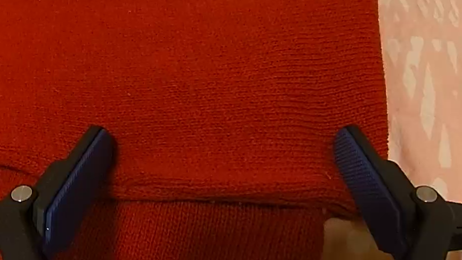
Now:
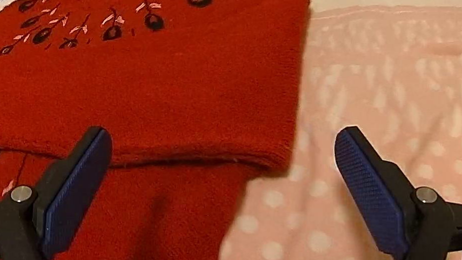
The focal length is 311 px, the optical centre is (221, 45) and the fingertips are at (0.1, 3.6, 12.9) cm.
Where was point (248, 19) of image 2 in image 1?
out of view
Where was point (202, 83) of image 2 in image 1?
[236, 53]
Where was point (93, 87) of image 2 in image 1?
[73, 49]
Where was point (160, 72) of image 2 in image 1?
[172, 31]
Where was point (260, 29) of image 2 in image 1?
out of view
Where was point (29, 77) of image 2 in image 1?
out of view
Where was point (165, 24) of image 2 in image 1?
out of view
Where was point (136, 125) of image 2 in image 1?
[139, 119]
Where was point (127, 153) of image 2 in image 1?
[125, 163]
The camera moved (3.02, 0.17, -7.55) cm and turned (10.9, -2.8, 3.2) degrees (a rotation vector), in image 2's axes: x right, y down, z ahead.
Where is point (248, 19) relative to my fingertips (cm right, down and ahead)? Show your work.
Same point in image 1: out of view, so can't triangulate
Estimated depth: about 25.1 cm
Right of the camera = (x - centre x) * depth / focal length = (248 - 221) * 25.1 / 311 = 2.2 cm
Down from the camera = (y - centre y) * depth / focal length = (19 - 45) * 25.1 / 311 = -2.1 cm
Offset = (right, down, depth) - fingertips = (2.2, -2.1, 25.1) - (0.1, 3.6, 12.9) = (2.1, -5.7, 12.2) cm
Would the fingertips close on that exact spot? no
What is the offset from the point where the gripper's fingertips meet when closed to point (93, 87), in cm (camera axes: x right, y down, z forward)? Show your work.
Same point in image 1: (73, 49)
Lens distortion: large, but it mostly cancels out here
Without the rotation = (73, 49) rotated by (-10.9, 2.8, -3.2) degrees = (90, 116)
Disparity in y = 116 - 87 = 29 px
Pixels from centre = 116 - 45 = 71 px
Depth = (focal length * move down - pixels from centre * move ahead) / disparity = (311 * 0.17 - 71 * (-7.55)) / 29 = (52.87 - (-536.05)) / 29 = 588.92 / 29 = 20.3 cm
Right of the camera: about -9.0 cm
Down from the camera: about 3.0 cm
Offset = (right, down, depth) - fingertips = (-9.0, 3.0, 20.3) - (0.1, 3.6, 12.9) = (-9.1, -0.6, 7.4) cm
Would the fingertips close on that exact spot? no
